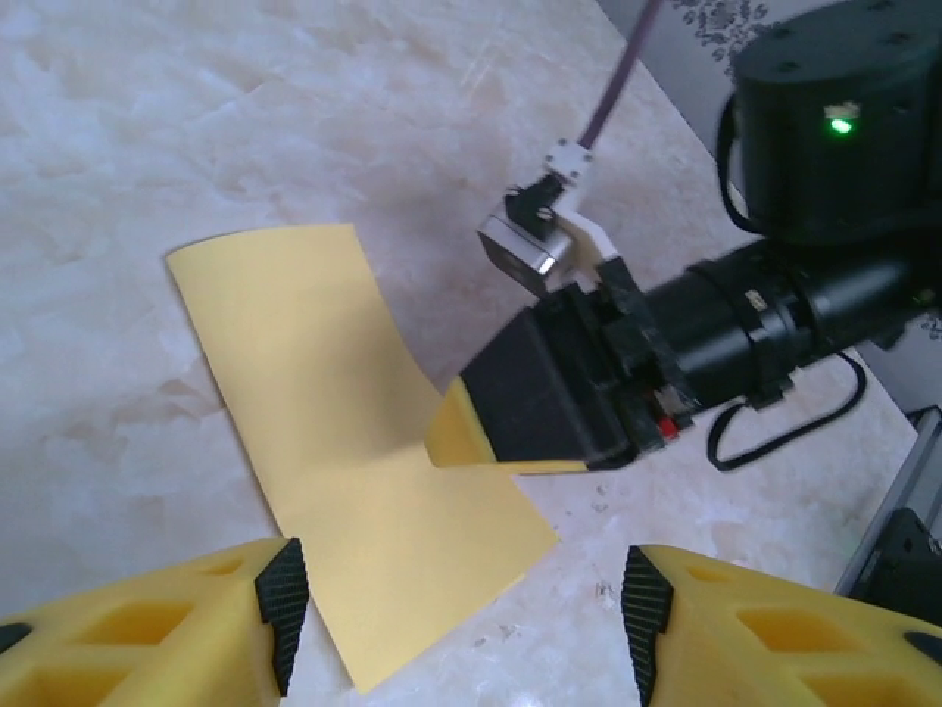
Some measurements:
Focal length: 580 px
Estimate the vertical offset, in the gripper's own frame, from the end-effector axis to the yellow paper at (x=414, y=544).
The gripper should go 11.3 centimetres down.
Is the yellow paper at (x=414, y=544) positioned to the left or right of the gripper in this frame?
Left for the yellow paper at (x=414, y=544).
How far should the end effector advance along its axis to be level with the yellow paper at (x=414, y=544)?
12.3 centimetres from the fingertips.
